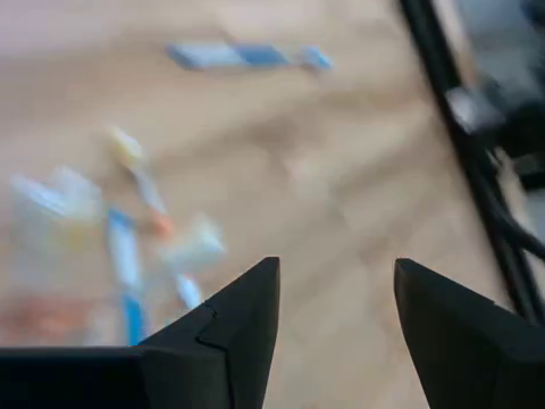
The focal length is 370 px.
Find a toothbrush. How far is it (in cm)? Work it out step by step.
Location: (127, 149)
Opposite edges: (116, 127), (172, 234)
Size in the image = √((172 - 116)² + (234 - 127)²) = 121 px
Physical size ≈ 9.4 cm
Depth = focal length · physical size / size in the image = 370 · 9.4 / 121 = 28.7 cm
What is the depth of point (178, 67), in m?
0.33
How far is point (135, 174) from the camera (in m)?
0.29
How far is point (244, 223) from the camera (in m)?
0.34
